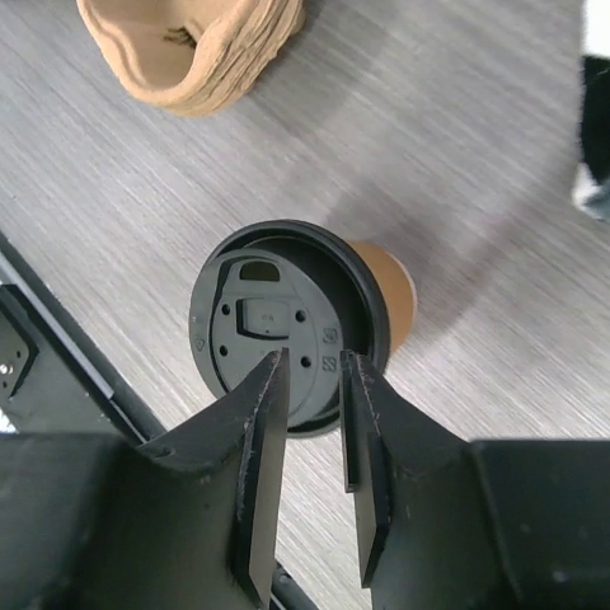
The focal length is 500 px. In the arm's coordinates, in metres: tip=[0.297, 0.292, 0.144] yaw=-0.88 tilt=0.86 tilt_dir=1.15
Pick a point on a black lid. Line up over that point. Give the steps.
Black lid: pixel (285, 285)
Going straight down, the gripper lands at: (367, 341)
Offset right in the picture ≈ -0.027 m
Offset up in the picture ≈ 0.020 m
Picture right, in the arm's axes = (cos(yaw), sin(yaw)) = (cos(-0.88), sin(-0.88)) = (0.637, -0.771)
Picture up, in the arm's axes = (-sin(yaw), cos(yaw)) = (0.771, 0.637)
Move = offset right * picture right + offset up * picture up = -0.027 * (0.637, -0.771) + 0.020 * (0.771, 0.637) = (-0.002, 0.034) m
Target = tip + move = (0.297, 0.292) + (-0.002, 0.034) = (0.295, 0.326) m
Distance to move = sqrt((-0.002)^2 + 0.034^2) = 0.034 m
Lined up before moving (within 0.02 m)? 0.034 >= 0.02, so no
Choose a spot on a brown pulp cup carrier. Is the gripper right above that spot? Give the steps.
Brown pulp cup carrier: pixel (200, 75)
Going straight down, the gripper lands at: (367, 341)
Offset right in the picture ≈ -0.090 m
Offset up in the picture ≈ 0.111 m
Picture right, in the arm's axes = (cos(yaw), sin(yaw)) = (cos(-0.88), sin(-0.88)) = (0.637, -0.771)
Picture up, in the arm's axes = (-sin(yaw), cos(yaw)) = (0.771, 0.637)
Move = offset right * picture right + offset up * picture up = -0.090 * (0.637, -0.771) + 0.111 * (0.771, 0.637) = (0.028, 0.140) m
Target = tip + move = (0.297, 0.292) + (0.028, 0.140) = (0.325, 0.432) m
Distance to move = sqrt(0.028^2 + 0.140^2) = 0.143 m
Lined up (within 0.02 m)? 0.143 >= 0.02, so no
